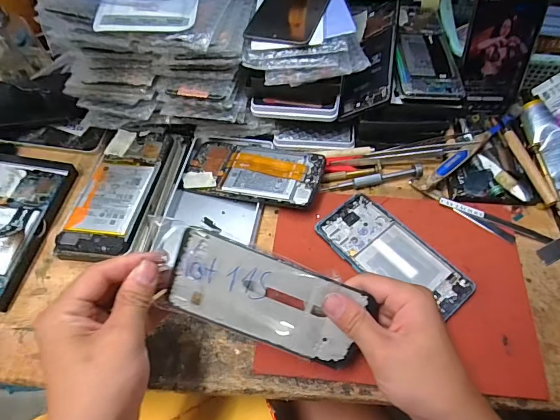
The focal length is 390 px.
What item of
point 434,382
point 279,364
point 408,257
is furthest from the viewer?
point 408,257

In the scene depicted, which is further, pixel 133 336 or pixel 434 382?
pixel 133 336

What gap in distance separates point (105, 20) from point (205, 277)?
0.266m

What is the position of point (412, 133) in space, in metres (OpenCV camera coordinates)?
(0.157, -0.089, 0.453)

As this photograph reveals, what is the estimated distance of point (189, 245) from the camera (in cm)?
30.7

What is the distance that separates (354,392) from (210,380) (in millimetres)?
128

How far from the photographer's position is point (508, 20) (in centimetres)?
41.0

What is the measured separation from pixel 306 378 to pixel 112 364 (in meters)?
0.161

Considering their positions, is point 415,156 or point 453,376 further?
point 415,156

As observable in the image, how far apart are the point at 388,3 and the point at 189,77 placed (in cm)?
25.5

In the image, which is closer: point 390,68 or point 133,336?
point 133,336

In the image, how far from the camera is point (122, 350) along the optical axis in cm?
26.1

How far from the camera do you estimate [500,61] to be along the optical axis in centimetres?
43.6

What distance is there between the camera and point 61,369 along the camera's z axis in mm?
251

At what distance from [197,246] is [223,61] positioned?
0.208 metres

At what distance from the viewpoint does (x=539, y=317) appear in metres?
0.346

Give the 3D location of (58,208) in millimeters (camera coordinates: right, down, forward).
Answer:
(-243, 0, 454)

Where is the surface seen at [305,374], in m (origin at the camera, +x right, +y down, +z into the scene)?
(0.023, 0.146, 0.336)

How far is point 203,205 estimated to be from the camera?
1.473ft

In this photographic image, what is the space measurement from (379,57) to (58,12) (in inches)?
13.04

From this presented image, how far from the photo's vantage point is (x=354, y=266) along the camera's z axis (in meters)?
0.381

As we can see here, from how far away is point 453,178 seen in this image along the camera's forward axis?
0.429 m

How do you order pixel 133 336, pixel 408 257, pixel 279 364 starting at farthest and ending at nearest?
pixel 408 257, pixel 279 364, pixel 133 336
